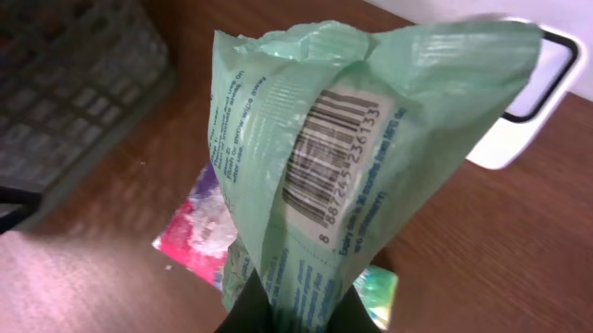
1. Let me know the depth of pixel [158, 55].
A: 9.2 centimetres
B: 40.7 centimetres
C: 19.4 centimetres
B: 40.7 centimetres
2. In this picture, how far from the camera is pixel [239, 33]?
A: 31.3 centimetres
B: 48.0 centimetres
B: 48.0 centimetres
3. I'd like the distance from the camera to pixel [191, 234].
A: 63.4 centimetres
B: 30.2 centimetres
B: 30.2 centimetres
4. From the camera, how far is pixel [505, 237]?
A: 14.4 centimetres
B: 30.6 centimetres
B: 30.6 centimetres
5. Pixel [265, 315]: less than 2.6 centimetres from camera?
A: No
B: Yes
A: No
